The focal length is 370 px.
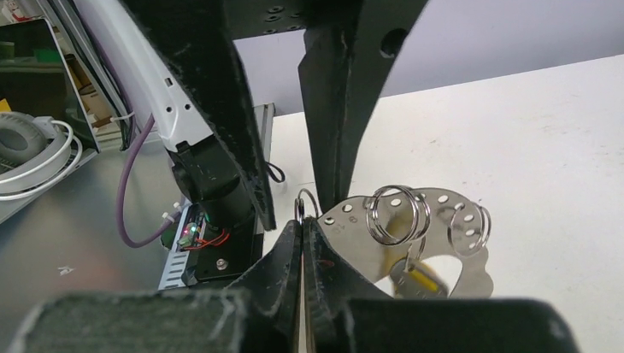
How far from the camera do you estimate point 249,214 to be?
48.6 cm

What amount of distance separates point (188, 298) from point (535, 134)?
591 millimetres

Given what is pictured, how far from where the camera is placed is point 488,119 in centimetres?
56.9

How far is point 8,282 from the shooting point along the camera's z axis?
0.488 meters

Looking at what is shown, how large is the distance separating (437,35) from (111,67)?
1.950 feet

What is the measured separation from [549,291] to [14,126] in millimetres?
862

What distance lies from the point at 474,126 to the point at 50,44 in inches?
27.57

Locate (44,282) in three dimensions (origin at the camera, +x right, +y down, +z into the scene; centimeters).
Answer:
(-35.4, 14.0, 47.6)

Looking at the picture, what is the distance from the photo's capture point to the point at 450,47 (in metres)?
0.681

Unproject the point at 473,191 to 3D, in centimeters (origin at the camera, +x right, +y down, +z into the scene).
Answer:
(20.1, 1.9, 46.1)

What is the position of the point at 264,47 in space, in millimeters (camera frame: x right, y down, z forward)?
(-86, -234, 672)

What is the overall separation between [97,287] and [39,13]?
1.505 ft

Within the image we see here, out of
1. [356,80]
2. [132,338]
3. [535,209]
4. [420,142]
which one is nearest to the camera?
[132,338]

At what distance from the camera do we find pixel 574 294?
0.342 metres

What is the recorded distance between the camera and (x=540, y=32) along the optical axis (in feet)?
2.183

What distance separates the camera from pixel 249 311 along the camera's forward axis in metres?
0.036

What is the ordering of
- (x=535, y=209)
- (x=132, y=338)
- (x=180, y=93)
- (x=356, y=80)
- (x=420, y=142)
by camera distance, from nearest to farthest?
(x=132, y=338) → (x=356, y=80) → (x=180, y=93) → (x=535, y=209) → (x=420, y=142)

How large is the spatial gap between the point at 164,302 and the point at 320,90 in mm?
102

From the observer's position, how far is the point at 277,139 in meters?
0.637

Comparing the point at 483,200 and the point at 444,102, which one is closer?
the point at 483,200

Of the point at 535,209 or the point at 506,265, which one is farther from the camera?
the point at 535,209

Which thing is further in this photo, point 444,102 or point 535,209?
point 444,102

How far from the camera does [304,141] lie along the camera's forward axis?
0.619 metres
